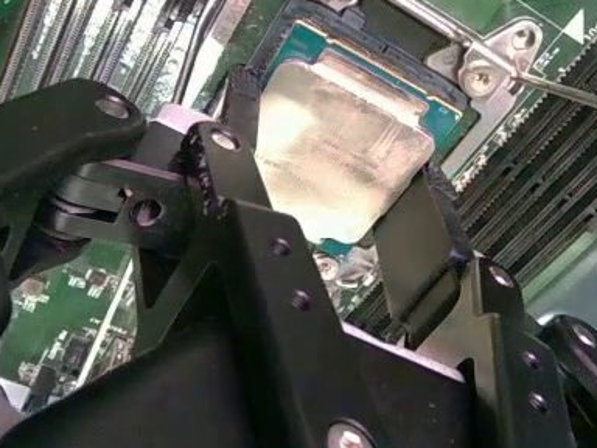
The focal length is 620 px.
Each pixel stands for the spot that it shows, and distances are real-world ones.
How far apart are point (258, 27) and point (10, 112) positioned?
2.78 inches

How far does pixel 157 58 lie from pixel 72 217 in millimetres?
64

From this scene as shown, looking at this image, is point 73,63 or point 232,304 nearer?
point 232,304

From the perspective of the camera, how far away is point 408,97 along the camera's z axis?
14.3cm

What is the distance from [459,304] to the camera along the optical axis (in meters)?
0.12

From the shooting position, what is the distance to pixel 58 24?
0.463 feet

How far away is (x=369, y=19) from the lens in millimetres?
142

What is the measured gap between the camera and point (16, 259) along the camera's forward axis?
9.2cm

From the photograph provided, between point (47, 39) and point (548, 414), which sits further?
point (47, 39)

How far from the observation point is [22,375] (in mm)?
220

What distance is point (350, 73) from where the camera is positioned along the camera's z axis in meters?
0.14

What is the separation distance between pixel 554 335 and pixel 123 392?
0.269ft

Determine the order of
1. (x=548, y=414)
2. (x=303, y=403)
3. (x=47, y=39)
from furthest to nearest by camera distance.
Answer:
(x=47, y=39), (x=548, y=414), (x=303, y=403)

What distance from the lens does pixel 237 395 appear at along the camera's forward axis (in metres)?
0.07

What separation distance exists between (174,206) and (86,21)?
6.4 cm

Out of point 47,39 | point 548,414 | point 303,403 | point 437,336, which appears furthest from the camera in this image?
point 47,39

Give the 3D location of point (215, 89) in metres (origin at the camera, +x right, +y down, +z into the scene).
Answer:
(-0.021, -0.034, 0.153)

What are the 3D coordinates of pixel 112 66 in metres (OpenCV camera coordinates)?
(-0.046, -0.039, 0.148)

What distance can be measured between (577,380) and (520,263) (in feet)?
0.28

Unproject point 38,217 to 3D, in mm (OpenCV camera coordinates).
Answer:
(-41, -1, 96)

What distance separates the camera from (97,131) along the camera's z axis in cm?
9.6

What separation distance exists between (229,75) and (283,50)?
0.01m

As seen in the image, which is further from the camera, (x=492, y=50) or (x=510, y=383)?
(x=492, y=50)
